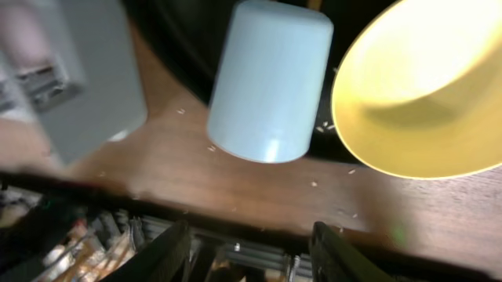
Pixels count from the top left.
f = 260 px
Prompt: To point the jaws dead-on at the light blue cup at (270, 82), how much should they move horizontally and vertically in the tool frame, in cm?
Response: right: 1.2 cm, up: 4.1 cm

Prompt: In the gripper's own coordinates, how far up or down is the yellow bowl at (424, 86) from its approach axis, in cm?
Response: up: 3.0 cm

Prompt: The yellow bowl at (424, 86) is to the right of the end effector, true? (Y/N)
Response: Y

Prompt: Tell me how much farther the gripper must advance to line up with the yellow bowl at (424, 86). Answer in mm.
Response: 116 mm

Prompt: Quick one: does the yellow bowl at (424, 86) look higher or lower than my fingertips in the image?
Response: higher

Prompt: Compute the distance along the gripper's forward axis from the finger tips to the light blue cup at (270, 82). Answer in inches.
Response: 2.9 in

